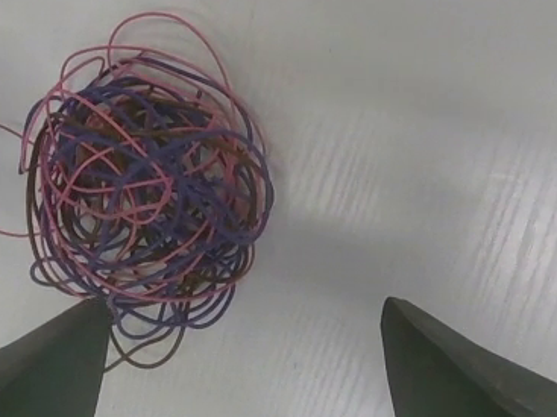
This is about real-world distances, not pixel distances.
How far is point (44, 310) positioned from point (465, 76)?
0.664 feet

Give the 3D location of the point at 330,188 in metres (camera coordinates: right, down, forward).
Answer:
(0.020, -0.008, 0.237)

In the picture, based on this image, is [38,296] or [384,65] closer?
[384,65]

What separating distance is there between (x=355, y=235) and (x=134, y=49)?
0.119m

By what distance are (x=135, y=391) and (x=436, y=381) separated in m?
0.180

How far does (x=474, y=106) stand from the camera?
22.8 centimetres

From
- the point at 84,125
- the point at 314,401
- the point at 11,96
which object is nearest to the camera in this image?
the point at 84,125

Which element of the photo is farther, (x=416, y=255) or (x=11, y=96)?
(x=11, y=96)

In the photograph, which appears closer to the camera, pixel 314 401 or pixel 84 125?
pixel 84 125

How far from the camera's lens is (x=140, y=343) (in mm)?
254

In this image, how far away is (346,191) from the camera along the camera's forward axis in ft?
0.775

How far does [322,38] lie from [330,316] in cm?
10.9

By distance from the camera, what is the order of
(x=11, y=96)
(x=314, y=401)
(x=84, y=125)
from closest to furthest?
(x=84, y=125), (x=314, y=401), (x=11, y=96)

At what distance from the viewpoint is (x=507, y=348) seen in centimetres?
22.7

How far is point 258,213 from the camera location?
23.7 centimetres

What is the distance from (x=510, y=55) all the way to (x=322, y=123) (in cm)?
7.2

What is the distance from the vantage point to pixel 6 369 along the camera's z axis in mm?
92

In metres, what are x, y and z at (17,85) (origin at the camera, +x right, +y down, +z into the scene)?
(-0.116, -0.055, 0.261)

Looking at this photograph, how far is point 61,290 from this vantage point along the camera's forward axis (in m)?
0.259

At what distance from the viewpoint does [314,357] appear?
0.240 m

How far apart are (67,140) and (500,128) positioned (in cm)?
16.0

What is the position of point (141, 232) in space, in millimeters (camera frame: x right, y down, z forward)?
(-52, 9, 223)

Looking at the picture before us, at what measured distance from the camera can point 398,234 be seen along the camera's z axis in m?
0.233
